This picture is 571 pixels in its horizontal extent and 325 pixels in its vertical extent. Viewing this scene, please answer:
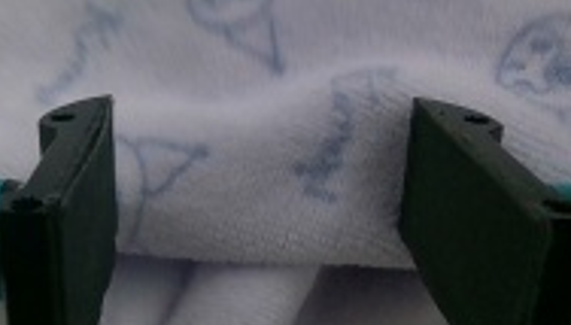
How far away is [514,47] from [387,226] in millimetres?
43

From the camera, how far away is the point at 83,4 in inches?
5.44

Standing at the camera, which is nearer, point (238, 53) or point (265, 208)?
point (265, 208)

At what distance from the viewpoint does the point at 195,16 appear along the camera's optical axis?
0.434 ft

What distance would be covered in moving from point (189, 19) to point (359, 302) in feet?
0.209

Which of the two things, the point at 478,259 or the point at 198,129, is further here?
the point at 198,129

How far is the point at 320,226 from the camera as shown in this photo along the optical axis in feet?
0.351

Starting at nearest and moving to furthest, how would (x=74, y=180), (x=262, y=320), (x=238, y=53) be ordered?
(x=74, y=180), (x=262, y=320), (x=238, y=53)

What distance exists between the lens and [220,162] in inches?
4.22

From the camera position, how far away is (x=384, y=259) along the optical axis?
0.361 feet

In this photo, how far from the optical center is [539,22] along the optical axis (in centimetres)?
12.7

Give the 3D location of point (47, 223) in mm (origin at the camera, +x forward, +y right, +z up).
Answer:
(70, -26, -7)

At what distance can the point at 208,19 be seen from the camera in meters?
0.132

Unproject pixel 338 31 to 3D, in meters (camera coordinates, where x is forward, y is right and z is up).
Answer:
(0.127, 0.010, 0.025)

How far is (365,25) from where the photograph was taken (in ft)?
0.418

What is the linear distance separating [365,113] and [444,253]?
28 millimetres

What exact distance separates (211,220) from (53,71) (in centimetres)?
5.3

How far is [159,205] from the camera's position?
4.15 inches

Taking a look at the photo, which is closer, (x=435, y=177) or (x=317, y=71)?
(x=435, y=177)

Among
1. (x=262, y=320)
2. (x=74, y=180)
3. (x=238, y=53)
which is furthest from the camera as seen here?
(x=238, y=53)

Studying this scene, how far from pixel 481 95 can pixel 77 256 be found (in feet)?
0.244

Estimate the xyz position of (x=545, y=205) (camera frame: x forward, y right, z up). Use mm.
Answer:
(78, 28, -5)

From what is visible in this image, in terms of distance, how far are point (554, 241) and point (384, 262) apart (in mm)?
39
